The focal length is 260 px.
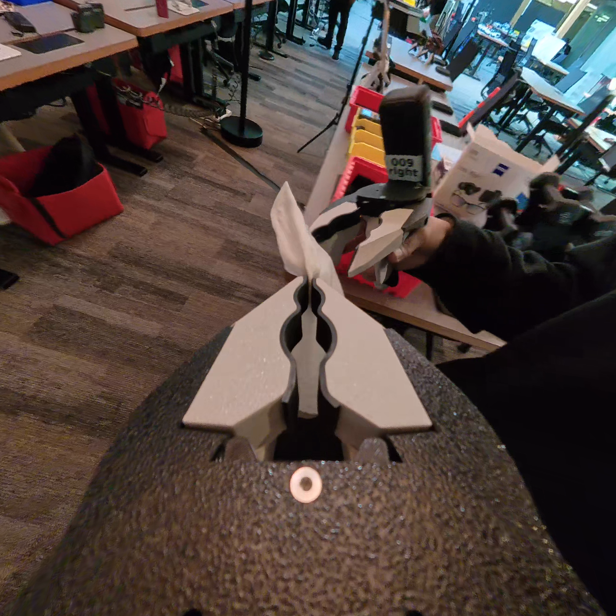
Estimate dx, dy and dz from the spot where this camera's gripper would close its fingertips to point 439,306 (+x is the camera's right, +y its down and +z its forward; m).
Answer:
(0.346, 0.011, 0.527)

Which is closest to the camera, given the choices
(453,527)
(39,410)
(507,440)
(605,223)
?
(453,527)

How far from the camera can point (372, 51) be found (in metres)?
2.06

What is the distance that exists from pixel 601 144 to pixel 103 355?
441.1 cm

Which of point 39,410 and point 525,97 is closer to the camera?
point 39,410

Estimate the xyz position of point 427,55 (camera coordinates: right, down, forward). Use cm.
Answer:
(109.9, -231.8, 237.7)

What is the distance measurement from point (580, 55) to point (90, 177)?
27.666ft

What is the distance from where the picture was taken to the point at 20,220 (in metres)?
1.25

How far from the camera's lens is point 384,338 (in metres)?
0.09

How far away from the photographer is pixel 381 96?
3.987ft

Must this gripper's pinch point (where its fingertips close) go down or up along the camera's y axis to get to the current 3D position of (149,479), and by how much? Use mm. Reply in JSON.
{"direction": "down", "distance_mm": 50}

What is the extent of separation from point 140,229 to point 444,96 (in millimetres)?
2514

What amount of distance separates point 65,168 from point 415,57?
115.76 inches

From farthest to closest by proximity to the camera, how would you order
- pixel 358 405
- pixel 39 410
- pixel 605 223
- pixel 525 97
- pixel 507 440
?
1. pixel 525 97
2. pixel 39 410
3. pixel 605 223
4. pixel 507 440
5. pixel 358 405

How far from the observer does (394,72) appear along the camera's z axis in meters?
2.09

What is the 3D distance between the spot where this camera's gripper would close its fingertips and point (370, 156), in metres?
0.92

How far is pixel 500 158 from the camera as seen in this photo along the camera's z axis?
804 mm

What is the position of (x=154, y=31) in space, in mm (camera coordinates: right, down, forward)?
(-809, -1454, 1359)

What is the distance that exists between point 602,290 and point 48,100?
1752mm

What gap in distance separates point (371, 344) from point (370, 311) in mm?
608

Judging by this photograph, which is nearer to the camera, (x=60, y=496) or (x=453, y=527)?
(x=453, y=527)

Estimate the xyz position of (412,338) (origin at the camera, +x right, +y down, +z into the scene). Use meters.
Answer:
(0.639, 0.186, 1.585)

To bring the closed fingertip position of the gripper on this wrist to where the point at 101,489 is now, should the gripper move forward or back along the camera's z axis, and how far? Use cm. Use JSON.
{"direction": "back", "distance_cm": 10.0}

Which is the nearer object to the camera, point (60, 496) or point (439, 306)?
point (439, 306)

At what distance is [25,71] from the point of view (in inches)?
35.35

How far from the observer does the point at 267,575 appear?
0.130 feet

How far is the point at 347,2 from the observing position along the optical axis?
4.23m
